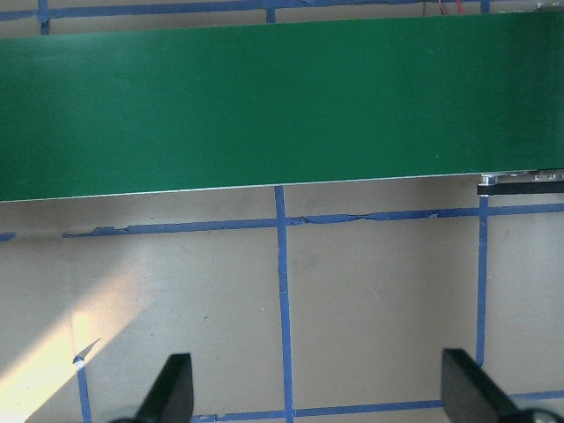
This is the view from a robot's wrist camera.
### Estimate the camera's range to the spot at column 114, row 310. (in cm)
48.0 centimetres

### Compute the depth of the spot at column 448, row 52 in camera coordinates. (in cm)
38.6 centimetres

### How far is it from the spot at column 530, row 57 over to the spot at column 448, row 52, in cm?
8.0 centimetres

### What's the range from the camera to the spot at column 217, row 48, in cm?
37.9 centimetres

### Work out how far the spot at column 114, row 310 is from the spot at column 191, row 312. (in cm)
9.0 centimetres

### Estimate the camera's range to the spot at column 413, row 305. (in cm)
49.1 centimetres

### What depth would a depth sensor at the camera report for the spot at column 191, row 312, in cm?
48.3 centimetres

